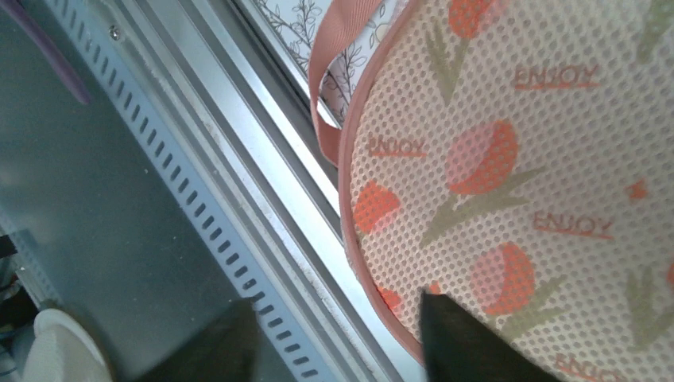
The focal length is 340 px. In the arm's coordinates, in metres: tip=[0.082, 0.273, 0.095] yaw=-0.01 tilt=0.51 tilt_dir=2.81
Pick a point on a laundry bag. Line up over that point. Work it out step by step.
Laundry bag: at (499, 150)
Spot straight below the gripper: (408, 242)
Error right in the image ≈ 0.031 m
Error up in the image ≈ 0.039 m
Image right, in the arm's axes = (cos(yaw), sin(yaw)) = (cos(-0.01), sin(-0.01)) = (1.000, -0.010)
Image up, in the arm's axes = (-sin(yaw), cos(yaw)) = (0.010, 1.000)
Move = error right × image right + error up × image up = 0.031 × (1.000, -0.010) + 0.039 × (0.010, 1.000) = (0.031, 0.039) m
Goal = tip + move = (0.082, 0.273) + (0.031, 0.039) = (0.113, 0.312) m
Distance to move = √(0.031² + 0.039²) = 0.050 m
Already lined up (within 0.02 m)? 0.050 ≥ 0.02, so no
